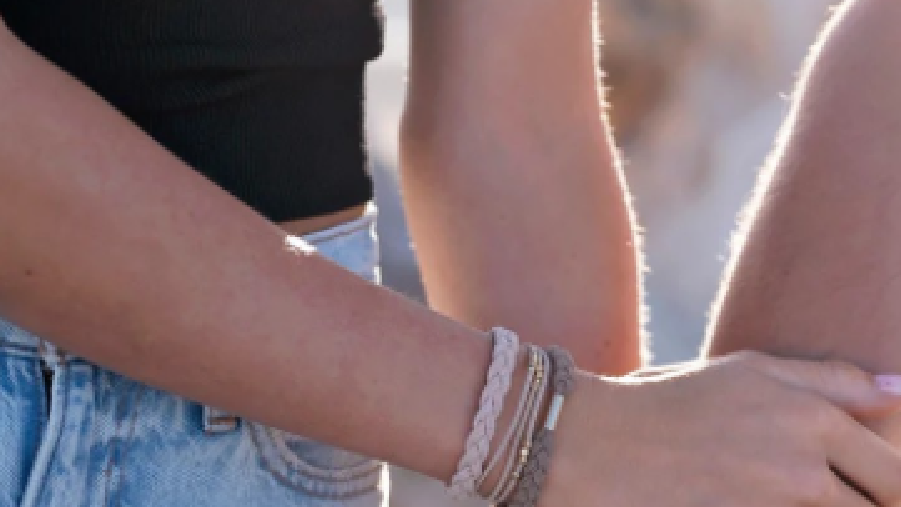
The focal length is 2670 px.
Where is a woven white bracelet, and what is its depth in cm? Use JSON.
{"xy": [487, 413], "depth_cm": 81.2}
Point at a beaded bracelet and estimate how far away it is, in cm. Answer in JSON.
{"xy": [540, 445], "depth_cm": 82.7}
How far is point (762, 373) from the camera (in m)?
0.87
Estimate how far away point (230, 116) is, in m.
0.84
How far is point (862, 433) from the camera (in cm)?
87.6
